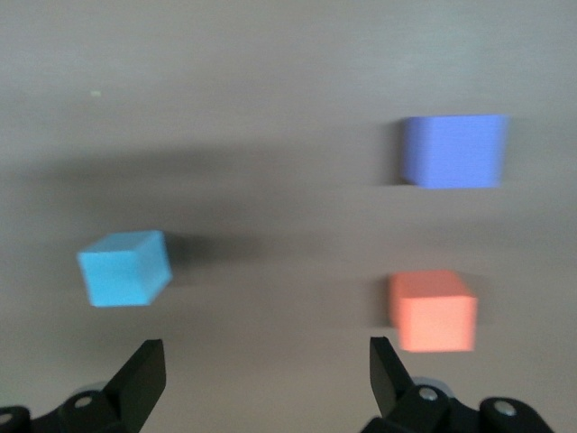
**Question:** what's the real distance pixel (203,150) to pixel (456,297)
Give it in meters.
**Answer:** 0.288 m

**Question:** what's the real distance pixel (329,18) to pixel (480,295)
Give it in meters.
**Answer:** 0.331 m

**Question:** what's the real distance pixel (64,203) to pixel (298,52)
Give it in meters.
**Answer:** 0.302 m

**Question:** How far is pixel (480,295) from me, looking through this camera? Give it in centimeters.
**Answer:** 39.0 cm

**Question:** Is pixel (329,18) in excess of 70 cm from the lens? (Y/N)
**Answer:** N

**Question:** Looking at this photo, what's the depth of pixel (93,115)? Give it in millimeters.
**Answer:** 356 mm

